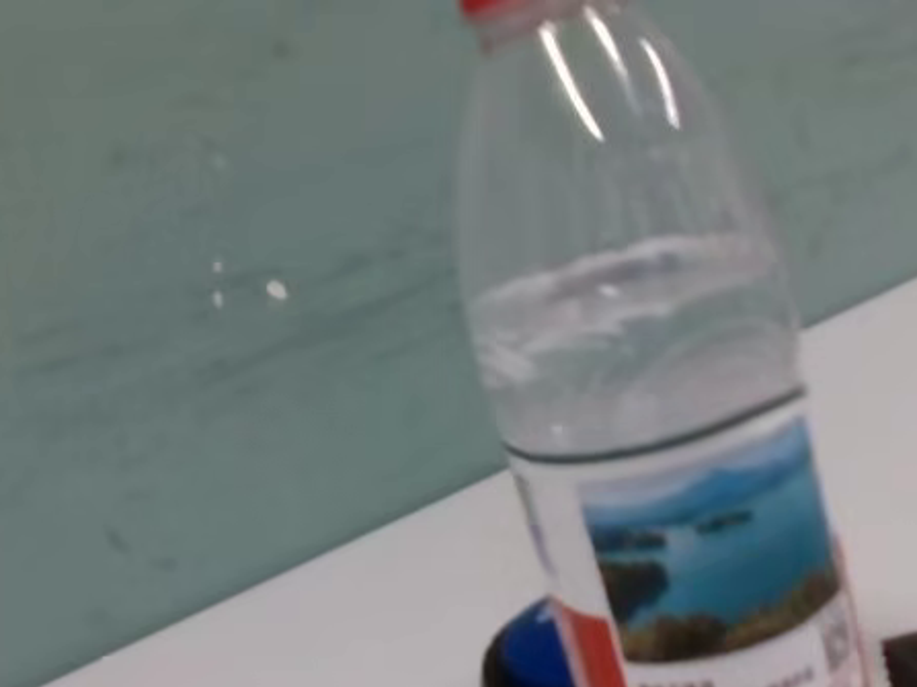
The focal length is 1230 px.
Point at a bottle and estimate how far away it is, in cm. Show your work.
Position in the image: (632, 316)
Edge pixels: (508, 446), (799, 377)
Size in pixels = sqrt((799 - 508)^2 + (446 - 377)^2) = 299 px
True size: about 5.6 cm
Depth = focal length * true size / size in pixels = 1230 * 5.6 / 299 = 23.0 cm
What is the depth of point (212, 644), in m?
0.523
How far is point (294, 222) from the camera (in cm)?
54.0
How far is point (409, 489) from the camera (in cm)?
59.4
